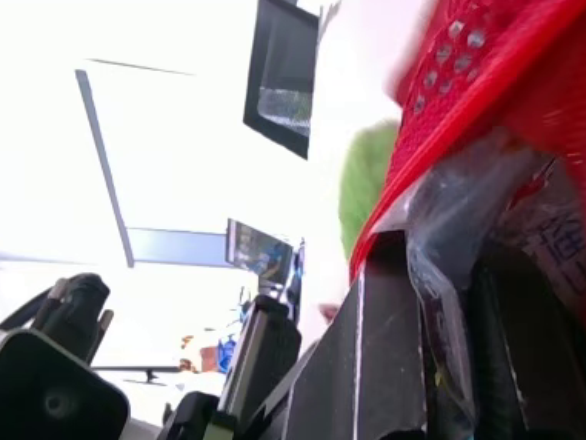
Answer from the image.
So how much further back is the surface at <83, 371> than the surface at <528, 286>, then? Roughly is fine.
About 92mm
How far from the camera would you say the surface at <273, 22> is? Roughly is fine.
About 941mm
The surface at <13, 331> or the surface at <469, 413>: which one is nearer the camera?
The surface at <469, 413>
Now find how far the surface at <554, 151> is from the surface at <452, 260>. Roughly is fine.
About 18mm
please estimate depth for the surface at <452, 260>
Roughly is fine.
About 74mm
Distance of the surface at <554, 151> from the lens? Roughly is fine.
About 67mm
